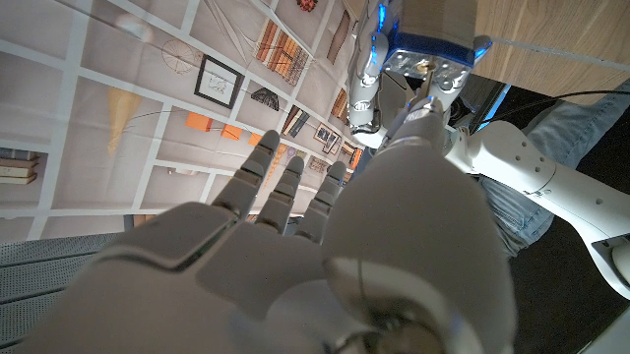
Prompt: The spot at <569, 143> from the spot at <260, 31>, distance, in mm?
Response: approximately 1644 mm

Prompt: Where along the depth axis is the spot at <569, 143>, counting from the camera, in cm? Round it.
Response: approximately 119 cm

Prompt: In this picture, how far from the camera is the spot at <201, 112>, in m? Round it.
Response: approximately 0.60 m

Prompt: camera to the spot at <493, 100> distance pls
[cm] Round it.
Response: approximately 163 cm

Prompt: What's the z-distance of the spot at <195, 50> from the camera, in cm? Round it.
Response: approximately 52 cm

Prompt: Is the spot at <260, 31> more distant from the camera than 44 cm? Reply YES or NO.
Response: YES

